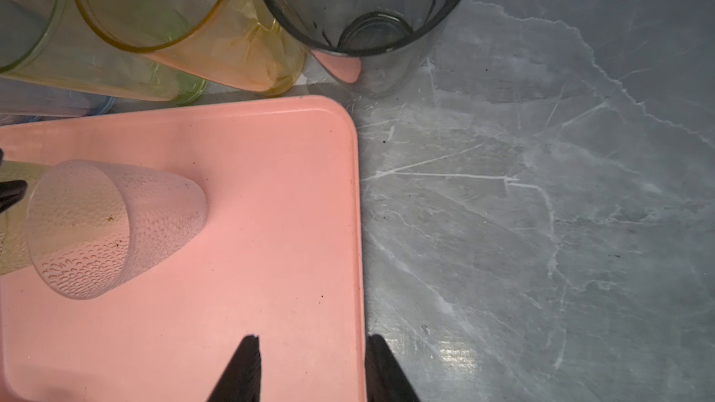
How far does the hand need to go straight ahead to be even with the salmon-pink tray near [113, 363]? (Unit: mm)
Something like 130 millimetres.
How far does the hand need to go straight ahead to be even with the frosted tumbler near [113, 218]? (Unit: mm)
Something like 87 millimetres.
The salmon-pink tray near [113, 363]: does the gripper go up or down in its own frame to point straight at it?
Shift down.
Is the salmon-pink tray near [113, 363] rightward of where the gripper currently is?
No.
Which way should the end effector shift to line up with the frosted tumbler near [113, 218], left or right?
Pretty sure it's left.
